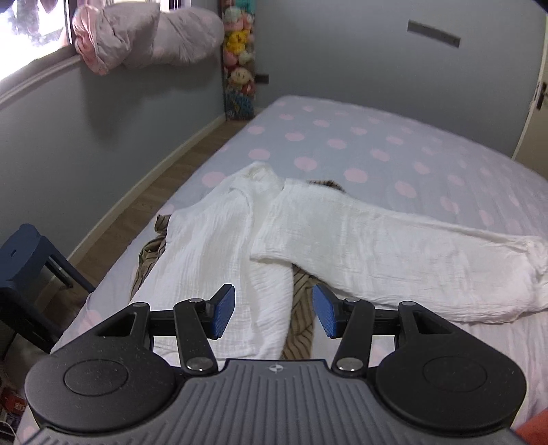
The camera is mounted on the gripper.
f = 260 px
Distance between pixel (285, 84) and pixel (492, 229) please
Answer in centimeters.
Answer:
approx 194.1 cm
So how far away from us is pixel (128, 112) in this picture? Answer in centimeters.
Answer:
114.9 cm, roughly.
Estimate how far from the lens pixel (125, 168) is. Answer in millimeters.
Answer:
Maybe 1271 mm.
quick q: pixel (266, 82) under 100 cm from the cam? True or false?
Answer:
False.
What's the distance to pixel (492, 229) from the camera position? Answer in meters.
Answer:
That's 0.578 m.
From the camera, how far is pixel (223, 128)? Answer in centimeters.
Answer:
I'd say 207.6 cm.
